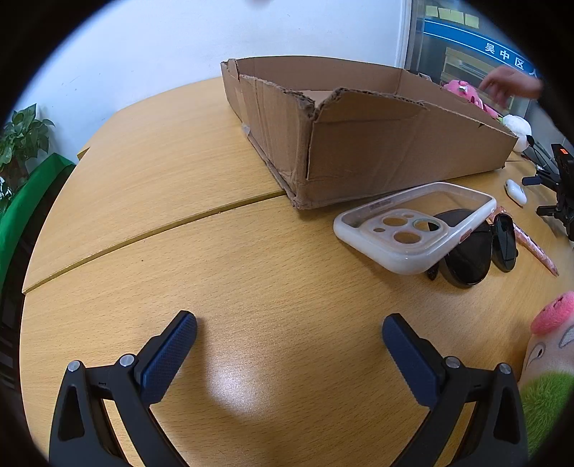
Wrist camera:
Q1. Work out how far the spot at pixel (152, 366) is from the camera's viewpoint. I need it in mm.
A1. The spot at pixel (152, 366) sits about 64 mm away.

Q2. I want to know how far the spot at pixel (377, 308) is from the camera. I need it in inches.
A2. Somewhere near 5.1 in.

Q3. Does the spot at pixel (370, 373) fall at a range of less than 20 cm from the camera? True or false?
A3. true

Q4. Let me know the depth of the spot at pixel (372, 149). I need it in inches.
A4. 4.8 in, roughly.

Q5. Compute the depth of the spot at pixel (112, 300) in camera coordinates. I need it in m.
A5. Approximately 0.127 m.

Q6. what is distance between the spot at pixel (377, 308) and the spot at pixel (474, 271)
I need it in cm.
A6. approx 9.6 cm

